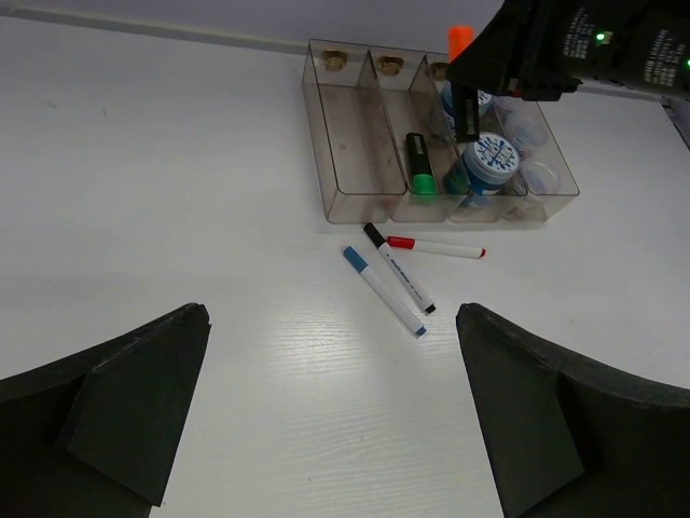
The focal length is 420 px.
[request] How far forward is the green highlighter located at (421, 166), measured from the fingertips along where the gripper points? Give it in centimetres. Roughly is fine. Just the number.
[reply] 35
[request] Which way should I jog the tool to line it up with the green highlighter located at (421, 166), left or right?
[reply] right
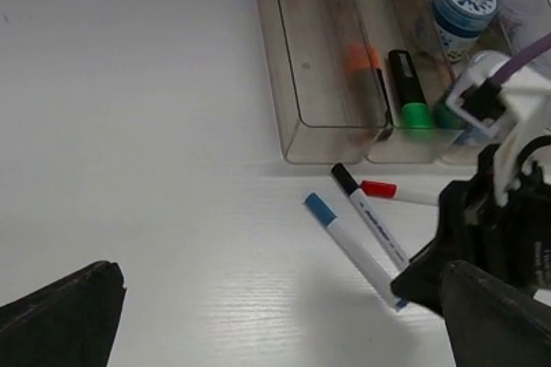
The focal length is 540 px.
[request] How far forward is the green highlighter located at (401, 66), measured from the fingertips along where the gripper points? Give it in centimetres. Roughly is fine. Just the number.
[reply] 38
[request] Which way should I jog the tool to line it up with the green highlighter located at (401, 66), left or right?
[reply] right
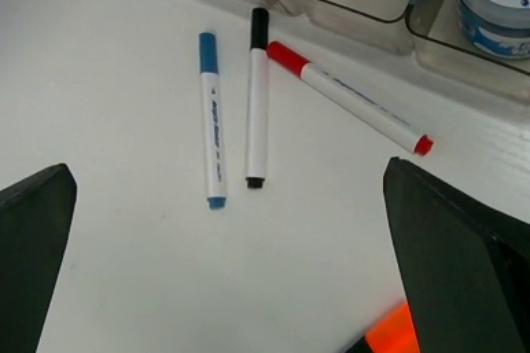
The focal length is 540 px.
[request] How far forward is the blue-capped pen located at (214, 169), measured from the fingertips along where the gripper points? Give it in centimetres. Roughly is fine. Just the number.
[reply] 12
[request] Which way should I jog the tool to line it up with the blue-capped pen located at (214, 169), left or right?
[reply] left
